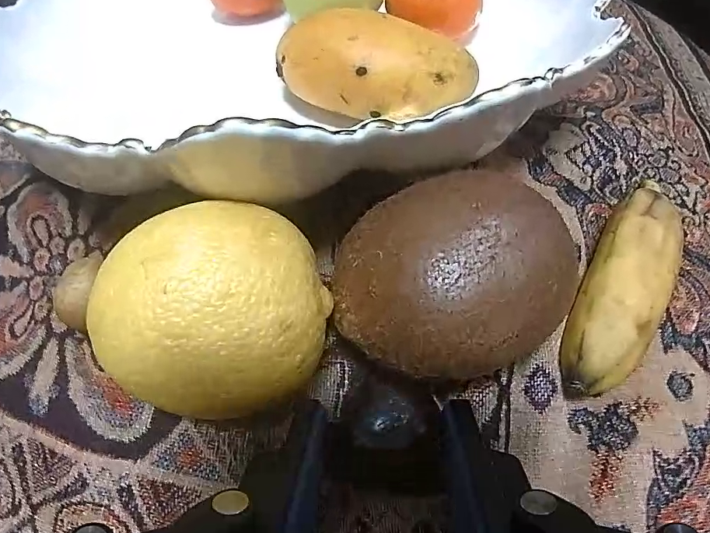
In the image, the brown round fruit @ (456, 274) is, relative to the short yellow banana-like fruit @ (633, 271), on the left.
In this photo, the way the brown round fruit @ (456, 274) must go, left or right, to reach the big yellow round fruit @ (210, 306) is left.
